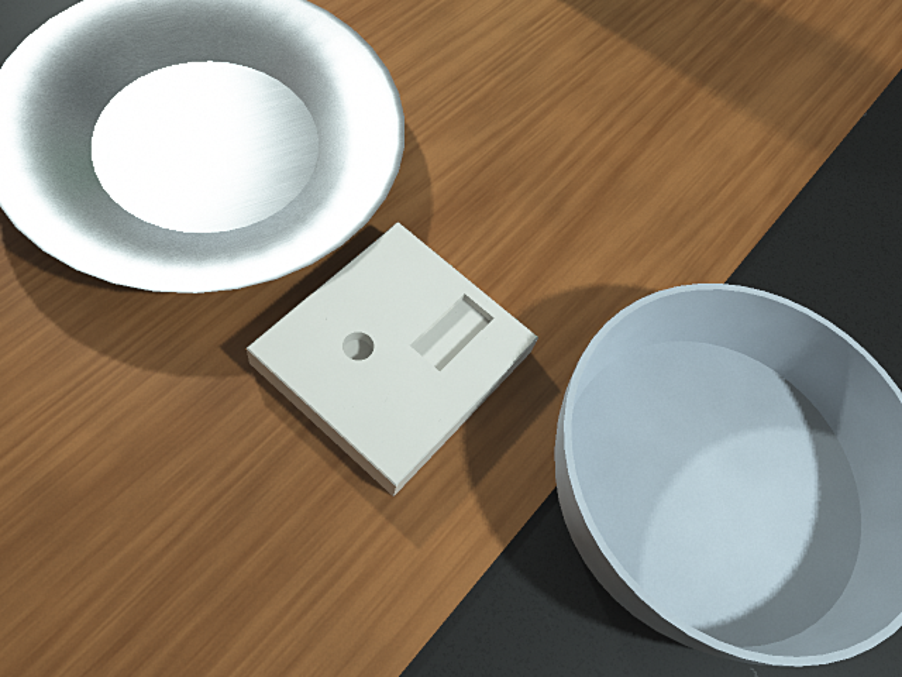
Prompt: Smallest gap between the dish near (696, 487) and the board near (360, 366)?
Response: About 1.8 centimetres.

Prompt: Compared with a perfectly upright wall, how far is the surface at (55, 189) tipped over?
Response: About 68°.

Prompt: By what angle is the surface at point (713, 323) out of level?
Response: About 78°.

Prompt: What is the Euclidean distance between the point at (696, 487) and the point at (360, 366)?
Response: About 12.3 centimetres.

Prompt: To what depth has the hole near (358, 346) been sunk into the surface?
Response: About 0.6 centimetres.

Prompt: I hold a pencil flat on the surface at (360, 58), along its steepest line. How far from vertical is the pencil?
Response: About 68°.

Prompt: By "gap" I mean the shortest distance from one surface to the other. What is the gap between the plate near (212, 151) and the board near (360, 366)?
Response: About 0.7 centimetres.

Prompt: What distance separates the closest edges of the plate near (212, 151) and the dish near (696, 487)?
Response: About 9.0 centimetres.

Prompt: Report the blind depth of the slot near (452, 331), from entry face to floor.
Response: About 0.4 centimetres.

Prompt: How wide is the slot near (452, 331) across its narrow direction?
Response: About 1.4 centimetres.

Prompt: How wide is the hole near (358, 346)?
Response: About 1.1 centimetres.

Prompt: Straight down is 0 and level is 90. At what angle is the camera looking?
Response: About 28°.

